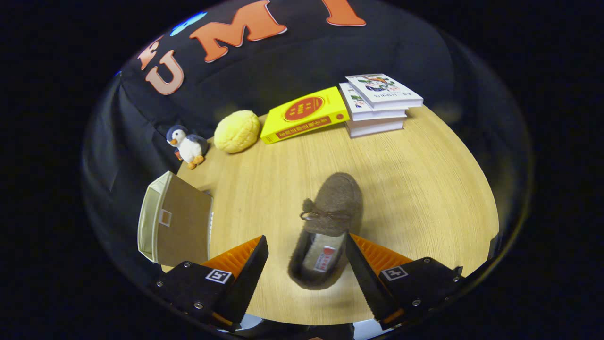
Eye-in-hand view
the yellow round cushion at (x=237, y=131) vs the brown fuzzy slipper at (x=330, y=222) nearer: the brown fuzzy slipper
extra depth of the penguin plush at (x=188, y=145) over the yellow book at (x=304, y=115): 9 centimetres
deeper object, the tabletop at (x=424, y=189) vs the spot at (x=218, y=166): the spot at (x=218, y=166)
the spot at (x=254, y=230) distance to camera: 32 centimetres
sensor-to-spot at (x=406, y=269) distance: 6 centimetres
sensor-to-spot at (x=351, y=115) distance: 35 centimetres
